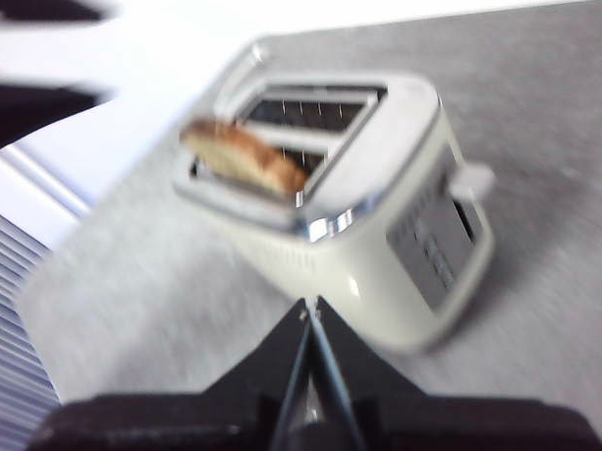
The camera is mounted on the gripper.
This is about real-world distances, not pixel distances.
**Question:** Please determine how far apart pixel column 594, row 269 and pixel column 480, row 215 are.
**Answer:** 0.099 meters

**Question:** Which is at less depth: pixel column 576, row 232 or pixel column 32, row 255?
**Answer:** Pixel column 576, row 232

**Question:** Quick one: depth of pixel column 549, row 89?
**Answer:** 0.492 meters

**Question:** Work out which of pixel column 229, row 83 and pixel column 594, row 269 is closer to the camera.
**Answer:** Pixel column 594, row 269

